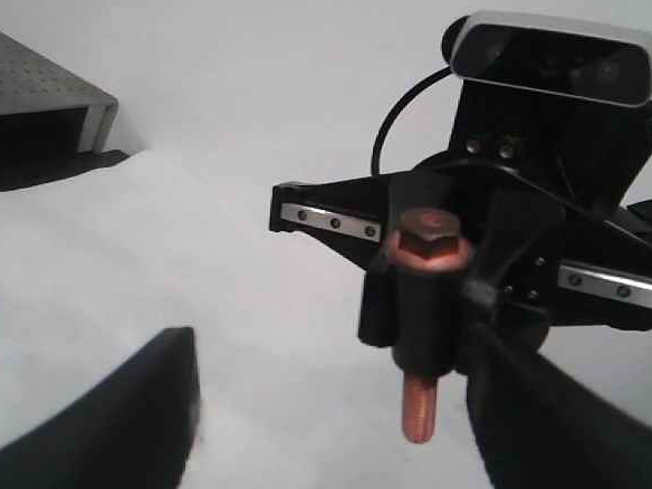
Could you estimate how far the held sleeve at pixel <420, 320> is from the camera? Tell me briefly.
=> 13.5 cm, roughly.
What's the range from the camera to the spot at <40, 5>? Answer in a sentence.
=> It's about 78.0 cm away.
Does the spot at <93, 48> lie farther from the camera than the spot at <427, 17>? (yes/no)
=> yes
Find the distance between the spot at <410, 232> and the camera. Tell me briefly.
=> Looks like 14.6 cm.
